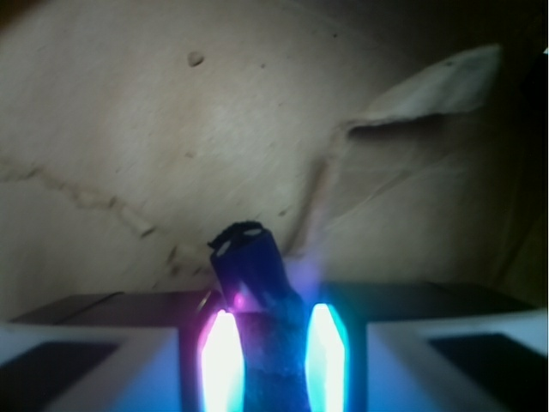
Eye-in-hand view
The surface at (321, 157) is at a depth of 7 centimetres.
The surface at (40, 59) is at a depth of 6 centimetres.
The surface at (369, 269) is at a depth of 7 centimetres.
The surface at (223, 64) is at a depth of 7 centimetres.
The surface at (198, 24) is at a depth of 7 centimetres.
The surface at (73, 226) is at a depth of 6 centimetres.
